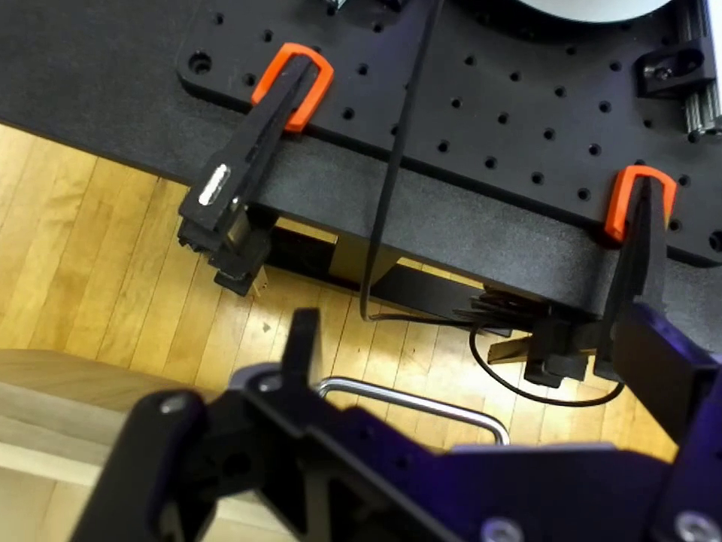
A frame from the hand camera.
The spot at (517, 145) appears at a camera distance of 284 mm.
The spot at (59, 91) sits 279 mm from the camera.
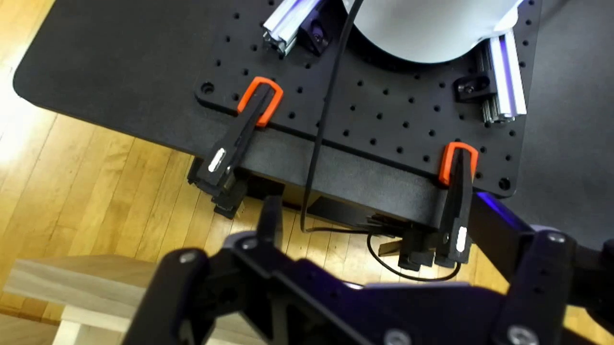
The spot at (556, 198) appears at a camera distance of 335 mm.
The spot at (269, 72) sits 319 mm from the camera.
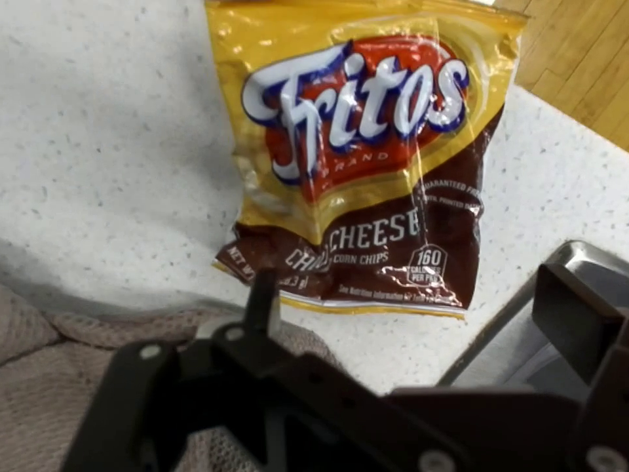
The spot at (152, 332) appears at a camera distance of 211 mm.
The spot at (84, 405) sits 205 mm from the camera.
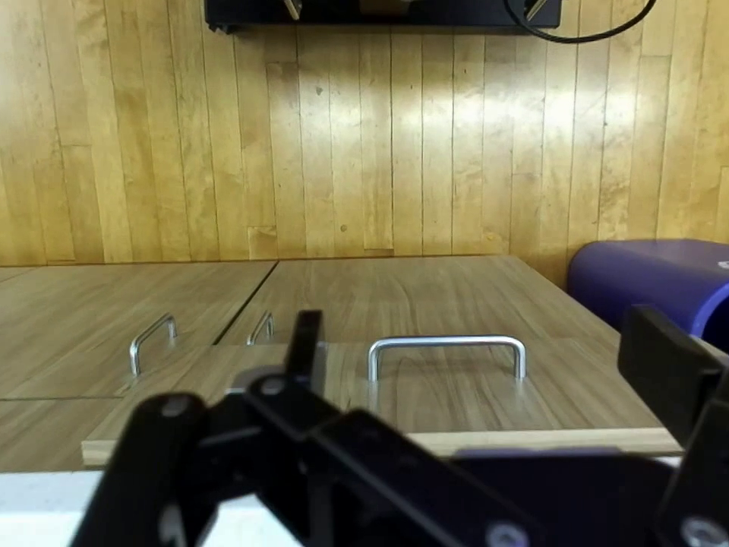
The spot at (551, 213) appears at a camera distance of 1096 mm.
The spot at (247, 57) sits 1022 mm from the camera.
